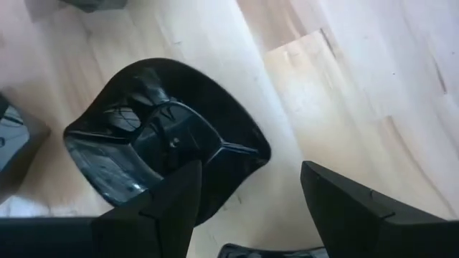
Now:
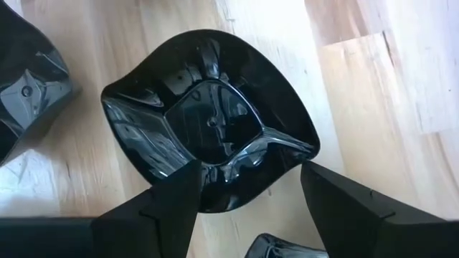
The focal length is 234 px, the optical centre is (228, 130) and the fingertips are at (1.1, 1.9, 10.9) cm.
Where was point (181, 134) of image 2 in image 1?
[148, 158]
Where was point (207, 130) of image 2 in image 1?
[171, 151]
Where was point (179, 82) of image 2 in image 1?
[134, 112]
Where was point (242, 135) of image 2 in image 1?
[205, 150]
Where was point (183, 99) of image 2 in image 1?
[143, 126]
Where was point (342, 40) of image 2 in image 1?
[284, 43]
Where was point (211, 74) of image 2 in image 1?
[161, 98]
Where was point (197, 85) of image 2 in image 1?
[153, 111]
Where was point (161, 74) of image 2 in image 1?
[115, 107]
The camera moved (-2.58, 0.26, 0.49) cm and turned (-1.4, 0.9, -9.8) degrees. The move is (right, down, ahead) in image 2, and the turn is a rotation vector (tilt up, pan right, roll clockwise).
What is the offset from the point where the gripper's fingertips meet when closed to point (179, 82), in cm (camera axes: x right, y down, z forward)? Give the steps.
Same point in image 1: (134, 112)
Lens distortion: small
With the camera's turn undone = (134, 112) rotated by (1.4, -0.9, 9.8) degrees = (134, 90)
Disparity in x = 134 - 179 = -45 px
Pixels from centre = 134 - 228 = -94 px
Depth = (focal length · move right - pixels from centre · move ahead) / disparity = (234 · (-2.58) - (-94) · 0.49) / (-45) = (-603.72 - (-46.06)) / (-45) = -557.66 / (-45) = 12.4 cm
Right of the camera = (x - centre x) · depth / focal length = (179 - 228) · 12.4 / 234 = -2.6 cm
Down from the camera = (y - centre y) · depth / focal length = (82 - 130) · 12.4 / 234 = -2.5 cm
Offset = (right, down, depth) - fingertips = (-2.6, -2.5, 12.4) - (1.1, 1.9, 10.9) = (-3.7, -4.4, 1.5) cm
Between the fingers? no
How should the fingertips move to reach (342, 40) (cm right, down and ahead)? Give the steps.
Same point in image 1: (284, 43)
Lens distortion: small
With the camera's turn undone = (284, 43) rotated by (1.4, -0.9, 9.8) degrees = (295, 47)
Disparity in x = 295 - 342 = -47 px
Pixels from centre = 295 - 228 = 67 px
Depth = (focal length · move right - pixels from centre · move ahead) / disparity = (234 · (-2.58) - 67 · 0.49) / (-47) = (-603.72 - 32.83) / (-47) = -636.55 / (-47) = 13.5 cm
Right of the camera = (x - centre x) · depth / focal length = (342 - 228) · 13.5 / 234 = 6.6 cm
Down from the camera = (y - centre y) · depth / focal length = (40 - 130) · 13.5 / 234 = -5.2 cm
Offset = (right, down, depth) - fingertips = (6.6, -5.2, 13.5) - (1.1, 1.9, 10.9) = (5.5, -7.1, 2.6) cm
Between the fingers? no
